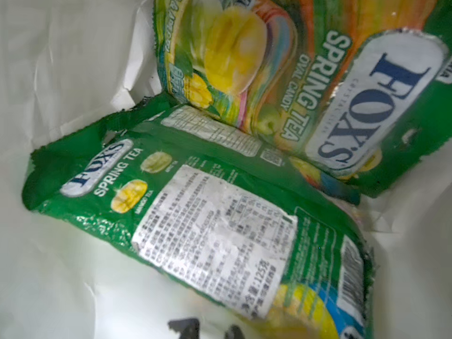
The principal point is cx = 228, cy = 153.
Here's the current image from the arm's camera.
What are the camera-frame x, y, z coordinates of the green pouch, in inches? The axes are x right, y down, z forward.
(0.1, 1.2, 5.1)
